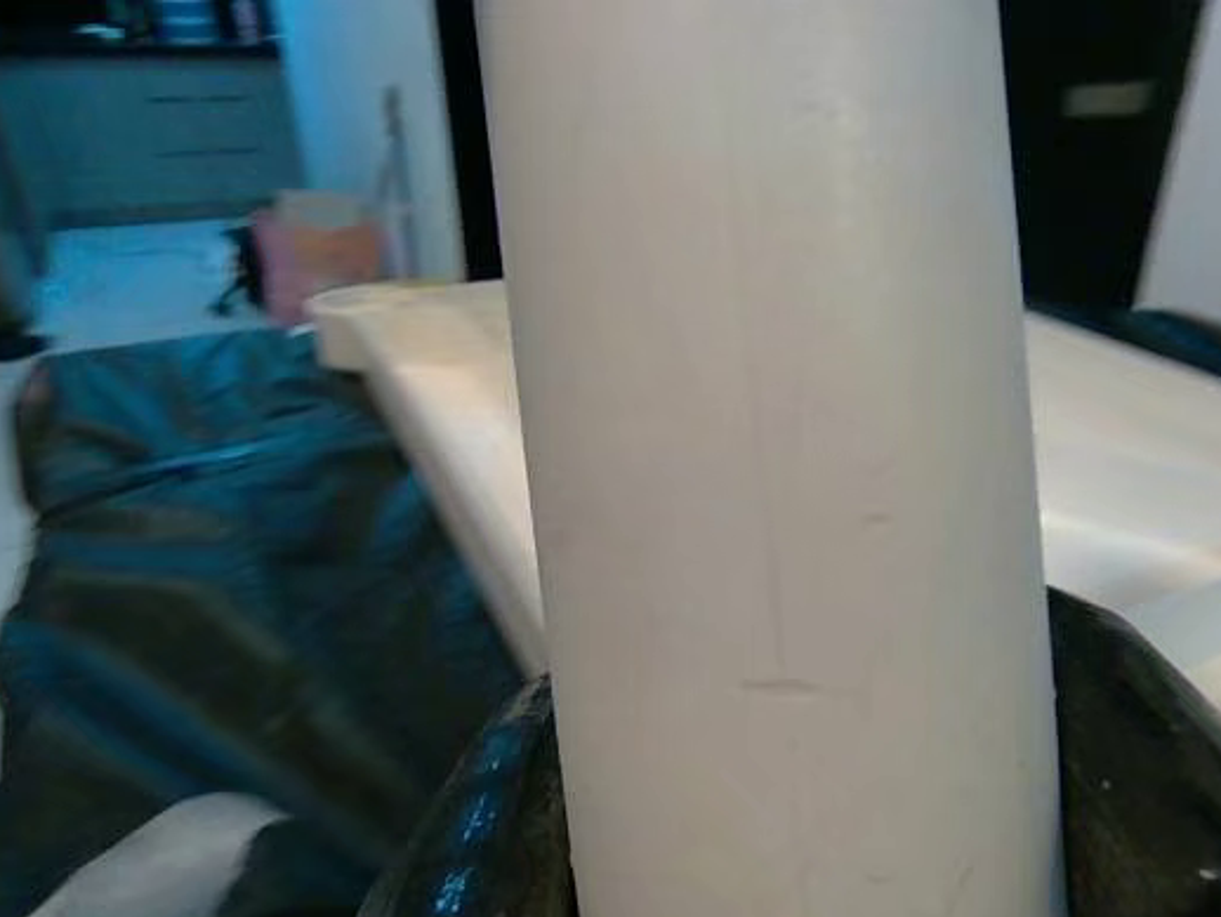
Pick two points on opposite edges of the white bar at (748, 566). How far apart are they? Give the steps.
Physical span: about 3.6 cm
Endpoints: (544, 583), (1037, 543)
Apparent span = sqrt((1037 - 544)^2 + (583 - 543)^2) = 495 px
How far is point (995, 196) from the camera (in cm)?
6.7
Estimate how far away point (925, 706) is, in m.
0.06
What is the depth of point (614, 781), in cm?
6.4
